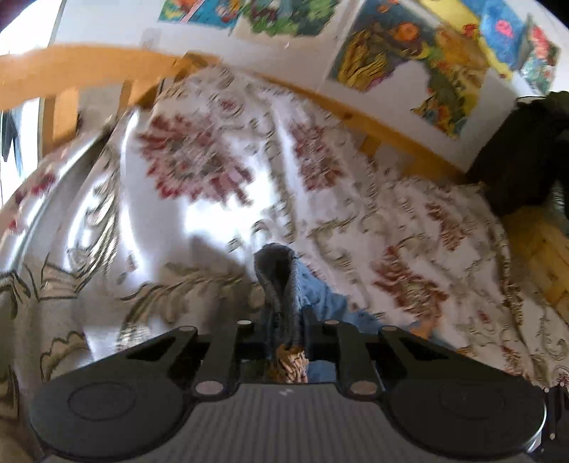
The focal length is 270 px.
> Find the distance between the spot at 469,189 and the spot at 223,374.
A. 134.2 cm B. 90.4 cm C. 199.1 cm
B
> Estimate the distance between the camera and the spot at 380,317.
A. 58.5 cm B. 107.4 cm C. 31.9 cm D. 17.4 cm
C
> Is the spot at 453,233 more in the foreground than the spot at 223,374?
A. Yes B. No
B
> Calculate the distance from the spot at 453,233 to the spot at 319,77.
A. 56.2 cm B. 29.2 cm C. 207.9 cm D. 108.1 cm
A
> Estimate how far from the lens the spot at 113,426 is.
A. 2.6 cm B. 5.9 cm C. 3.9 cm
C
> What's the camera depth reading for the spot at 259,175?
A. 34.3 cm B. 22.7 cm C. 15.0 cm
A
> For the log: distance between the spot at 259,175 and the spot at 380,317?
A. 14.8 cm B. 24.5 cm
B
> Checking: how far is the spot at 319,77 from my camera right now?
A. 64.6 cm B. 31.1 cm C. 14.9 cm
A
